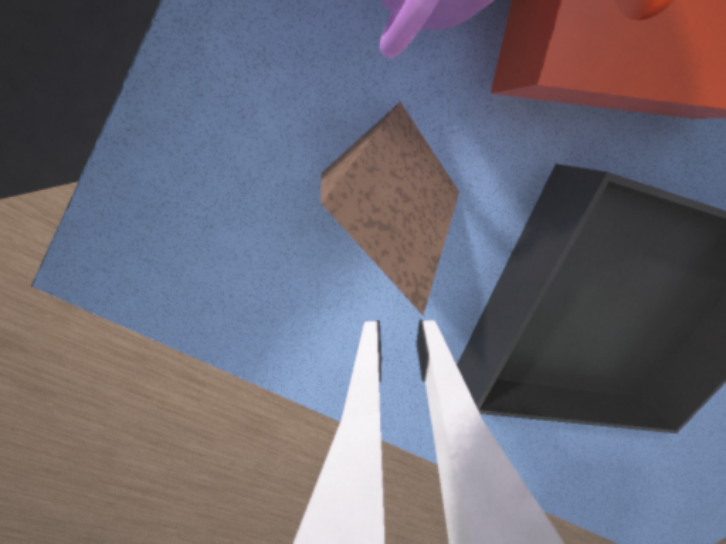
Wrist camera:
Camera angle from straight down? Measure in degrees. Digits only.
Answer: 26
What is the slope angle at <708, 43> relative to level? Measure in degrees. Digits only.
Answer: 0
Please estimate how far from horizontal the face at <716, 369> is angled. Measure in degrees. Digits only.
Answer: 90
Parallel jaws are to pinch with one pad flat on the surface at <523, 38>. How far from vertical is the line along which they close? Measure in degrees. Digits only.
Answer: 90
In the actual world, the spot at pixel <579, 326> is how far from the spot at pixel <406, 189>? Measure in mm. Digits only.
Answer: 250
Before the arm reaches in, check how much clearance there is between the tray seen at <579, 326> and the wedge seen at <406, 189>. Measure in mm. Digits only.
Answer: 67
